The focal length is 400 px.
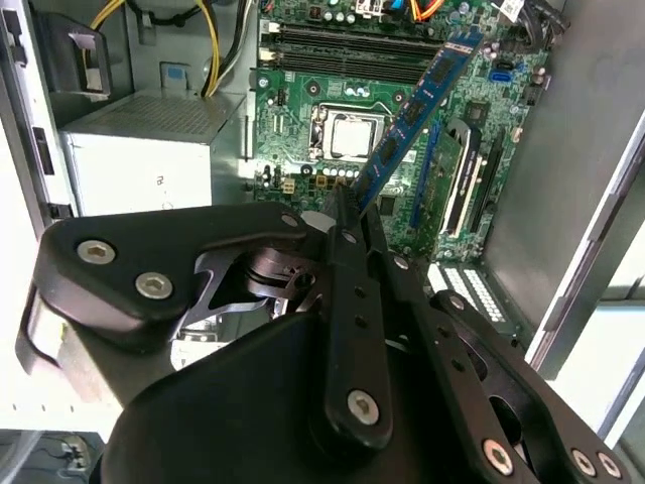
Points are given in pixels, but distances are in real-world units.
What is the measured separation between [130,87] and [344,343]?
0.35 metres

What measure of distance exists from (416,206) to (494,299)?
0.12 metres

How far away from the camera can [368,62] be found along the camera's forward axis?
32.9 centimetres

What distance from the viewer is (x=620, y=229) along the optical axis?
23.9 centimetres

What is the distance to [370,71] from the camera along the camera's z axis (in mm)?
333

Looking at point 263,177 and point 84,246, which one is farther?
point 263,177

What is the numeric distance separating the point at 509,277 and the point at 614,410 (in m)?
0.35

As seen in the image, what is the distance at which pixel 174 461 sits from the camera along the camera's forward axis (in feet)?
0.17

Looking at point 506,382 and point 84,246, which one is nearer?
point 84,246

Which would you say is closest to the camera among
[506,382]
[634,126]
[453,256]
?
[506,382]

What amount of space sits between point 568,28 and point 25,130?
1.244 feet

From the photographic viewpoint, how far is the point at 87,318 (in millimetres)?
72

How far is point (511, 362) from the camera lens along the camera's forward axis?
0.336 feet

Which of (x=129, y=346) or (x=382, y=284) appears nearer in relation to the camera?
(x=129, y=346)

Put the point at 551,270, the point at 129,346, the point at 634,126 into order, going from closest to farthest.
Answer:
the point at 129,346, the point at 634,126, the point at 551,270

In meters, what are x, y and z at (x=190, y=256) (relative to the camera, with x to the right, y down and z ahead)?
(-0.028, 0.004, 0.086)

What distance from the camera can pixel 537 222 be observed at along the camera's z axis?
33.7 cm

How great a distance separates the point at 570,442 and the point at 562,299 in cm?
21.8

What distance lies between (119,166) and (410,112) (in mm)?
167

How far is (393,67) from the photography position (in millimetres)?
332

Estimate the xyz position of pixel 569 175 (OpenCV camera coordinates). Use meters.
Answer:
(0.188, -0.048, 0.299)

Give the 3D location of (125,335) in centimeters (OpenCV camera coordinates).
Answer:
(-3.5, 1.7, 7.1)

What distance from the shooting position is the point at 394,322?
10.7cm
